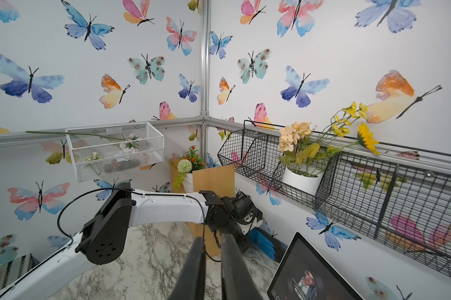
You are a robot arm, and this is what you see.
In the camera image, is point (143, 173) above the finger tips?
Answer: Yes
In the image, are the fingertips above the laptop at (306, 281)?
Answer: Yes
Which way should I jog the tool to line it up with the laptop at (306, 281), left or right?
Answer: Right
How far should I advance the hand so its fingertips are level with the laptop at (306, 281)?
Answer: Approximately 0.164 meters
